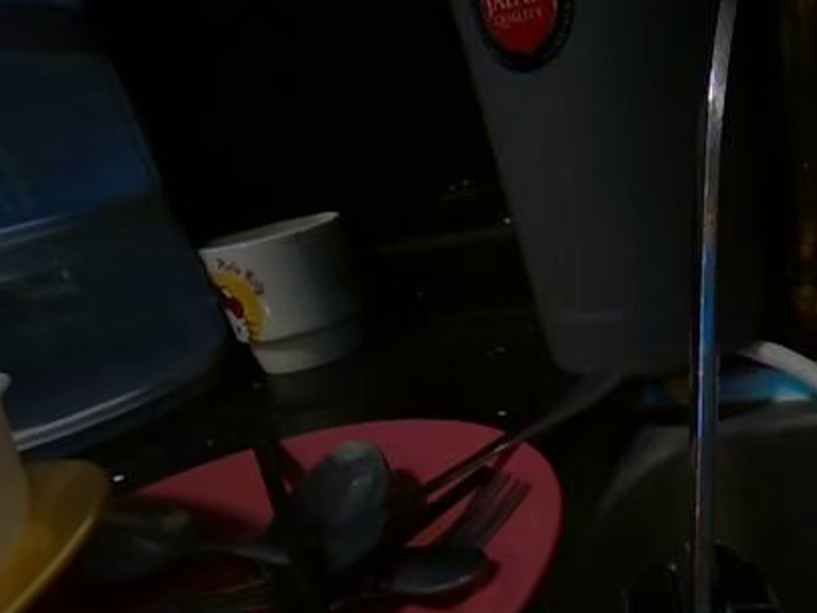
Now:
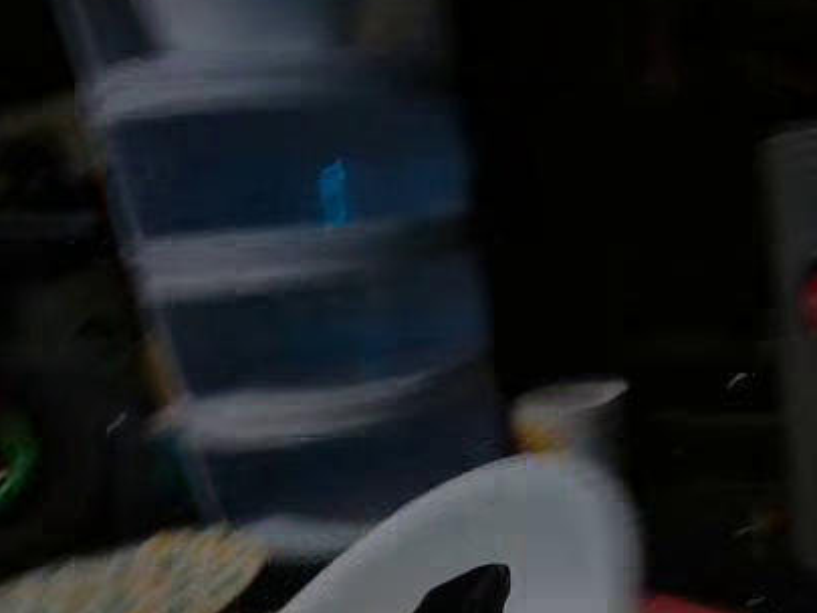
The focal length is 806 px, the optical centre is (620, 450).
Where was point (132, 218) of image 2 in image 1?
out of view
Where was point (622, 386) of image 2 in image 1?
[329, 216]
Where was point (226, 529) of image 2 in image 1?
out of view
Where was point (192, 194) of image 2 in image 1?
out of view
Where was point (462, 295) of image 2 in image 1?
[87, 113]
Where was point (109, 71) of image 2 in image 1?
out of view
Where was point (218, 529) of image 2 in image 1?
out of view
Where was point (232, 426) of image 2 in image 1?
out of view
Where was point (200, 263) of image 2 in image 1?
out of view
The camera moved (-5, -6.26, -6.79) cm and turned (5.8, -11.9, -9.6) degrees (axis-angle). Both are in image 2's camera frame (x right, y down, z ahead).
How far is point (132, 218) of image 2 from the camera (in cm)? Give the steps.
Match in image 1: out of view, so can't triangulate
Estimated depth ≈ 46.1 cm
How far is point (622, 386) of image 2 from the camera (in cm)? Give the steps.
Match in image 1: (329, 216)
Lens distortion: small
With the camera's turn undone = (329, 216) rotated by (-5.8, 11.9, 9.6) degrees = (544, 282)
Parallax in y = 282 - 386 = -104 px
Pixels from centre = 282 - 450 = -168 px
Depth = (focal length * move down - pixels from centre * move ahead) / parallax = (806 * (-6.26) - (-168) * (-6.79)) / (-104) = (-5045.56 - 1140.72) / (-104) = -6186.28 / (-104) = 59.5 cm
